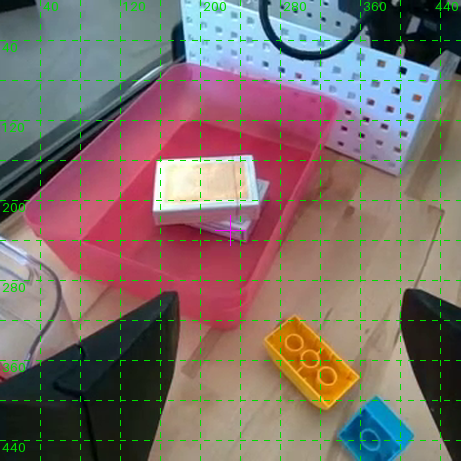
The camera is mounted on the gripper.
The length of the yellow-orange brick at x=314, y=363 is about 2.6 inches.
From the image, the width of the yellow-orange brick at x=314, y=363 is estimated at 1.5 inches.
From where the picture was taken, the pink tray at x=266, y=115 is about 18.1 inches away.
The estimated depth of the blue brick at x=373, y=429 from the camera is 10.0 inches.
